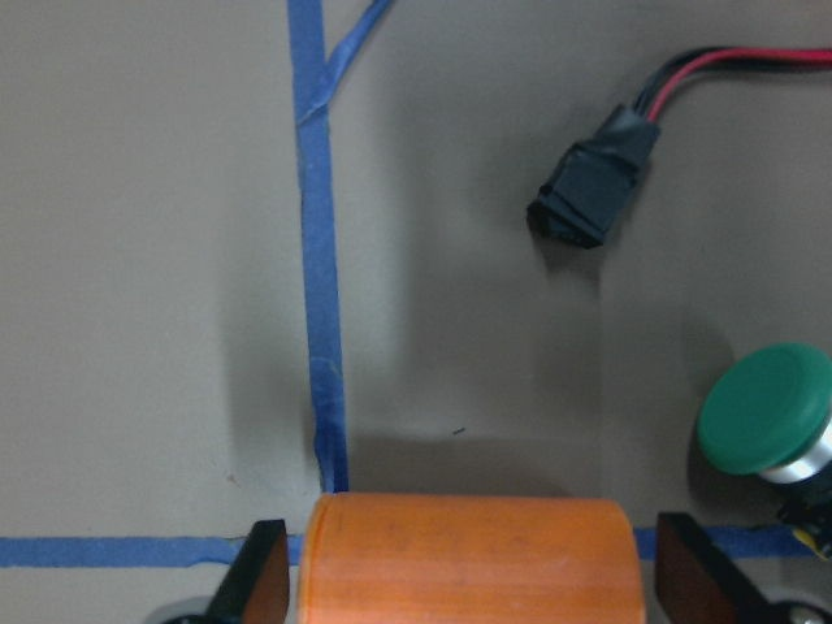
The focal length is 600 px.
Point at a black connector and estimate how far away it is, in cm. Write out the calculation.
Location: (590, 187)
Opposite edges: (558, 236), (636, 114)
Span in pixels = √((636 - 558)² + (236 - 114)²) = 145 px
Actual span ≈ 3.8 cm
Depth = focal length · actual span / span in pixels = 600 · 3.8 / 145 = 15.7 cm
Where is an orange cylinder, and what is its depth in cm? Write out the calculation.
Location: (388, 558)
Opposite edges: (303, 558), (637, 558)
Span in pixels = 637 - 303 = 334 px
Actual span ≈ 7.4 cm
Depth = focal length · actual span / span in pixels = 600 · 7.4 / 334 = 13.3 cm
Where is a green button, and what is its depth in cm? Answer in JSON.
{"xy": [763, 415], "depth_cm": 14.7}
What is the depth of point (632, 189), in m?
0.158
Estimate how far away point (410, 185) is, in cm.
17.4
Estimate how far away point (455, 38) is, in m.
0.170
